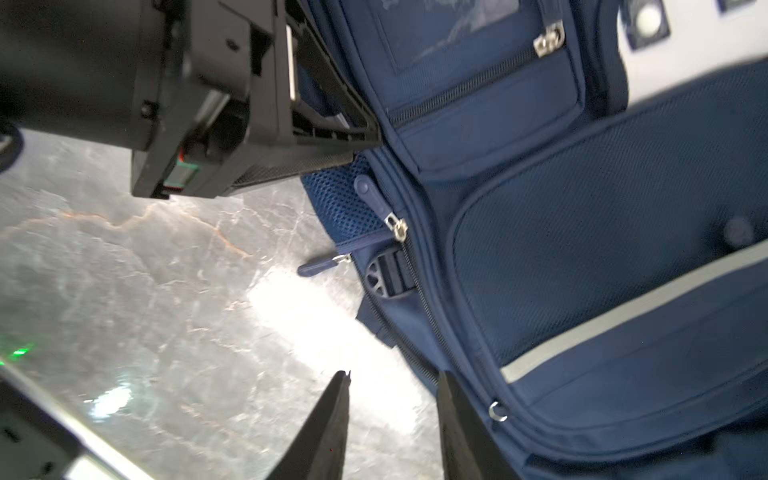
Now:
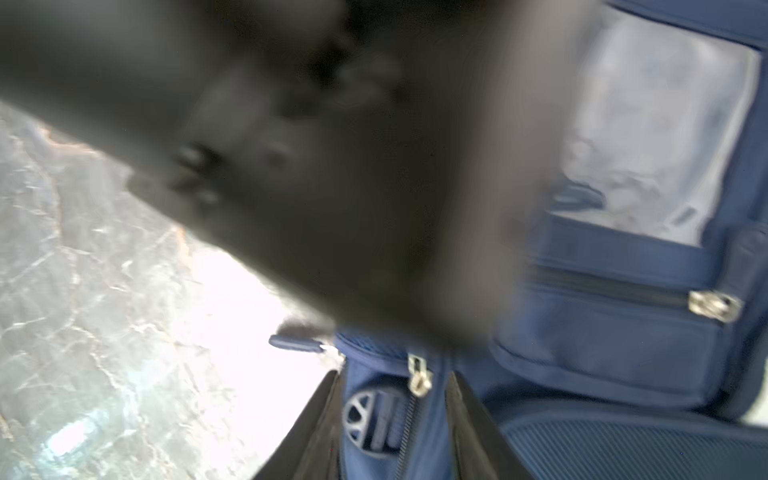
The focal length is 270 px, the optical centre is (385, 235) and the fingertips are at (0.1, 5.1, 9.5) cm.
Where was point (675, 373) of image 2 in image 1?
[555, 103]
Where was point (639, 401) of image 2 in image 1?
[541, 141]
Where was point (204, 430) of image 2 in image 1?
[301, 348]
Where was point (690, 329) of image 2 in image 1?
[549, 67]
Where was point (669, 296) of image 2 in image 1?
[521, 56]
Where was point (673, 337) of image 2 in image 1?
[540, 80]
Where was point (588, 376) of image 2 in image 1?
[498, 149]
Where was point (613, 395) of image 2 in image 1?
[520, 149]
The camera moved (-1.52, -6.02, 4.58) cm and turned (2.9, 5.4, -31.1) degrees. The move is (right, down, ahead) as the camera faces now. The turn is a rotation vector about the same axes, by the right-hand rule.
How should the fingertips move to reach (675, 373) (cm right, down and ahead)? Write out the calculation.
Same point in image 1: (555, 103)
Lens distortion: small, but non-square pixels can throw off triangulation
Depth ≈ 12.8 cm
Right of the camera ≈ 13.8 cm
Down from the camera ≈ 6.1 cm
From the fingertips = (right, down, depth) - fingertips = (13.8, 6.1, 12.8) - (0.1, 5.1, 9.5) = (13.7, 1.0, 3.3) cm
Between the fingers? no
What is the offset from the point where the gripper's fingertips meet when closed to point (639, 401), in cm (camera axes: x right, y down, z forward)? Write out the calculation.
Same point in image 1: (541, 141)
Lens distortion: small, but non-square pixels can throw off triangulation
Depth ≈ 12.6 cm
Right of the camera ≈ 11.9 cm
Down from the camera ≈ 7.3 cm
From the fingertips = (right, down, depth) - fingertips = (11.9, 7.3, 12.6) - (0.1, 5.1, 9.5) = (11.8, 2.2, 3.1) cm
Between the fingers? no
